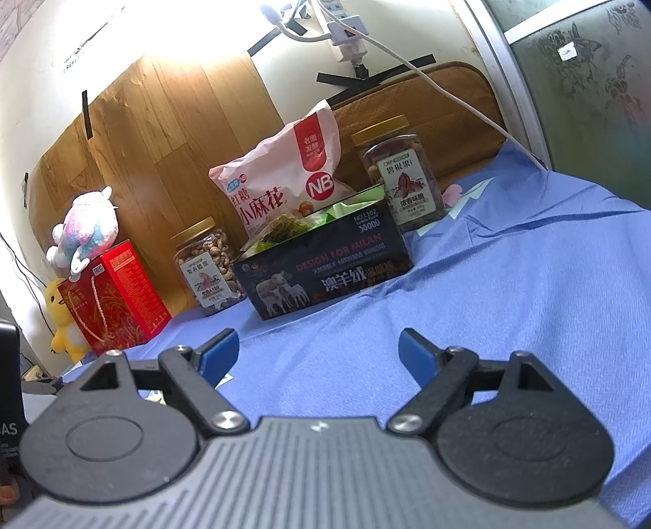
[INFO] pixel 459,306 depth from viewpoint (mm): 219
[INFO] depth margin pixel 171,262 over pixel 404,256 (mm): 282
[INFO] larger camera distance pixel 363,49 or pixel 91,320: pixel 91,320
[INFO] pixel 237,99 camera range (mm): 481
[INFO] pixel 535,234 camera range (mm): 242
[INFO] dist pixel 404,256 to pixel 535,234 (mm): 143
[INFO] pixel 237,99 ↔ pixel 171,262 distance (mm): 359
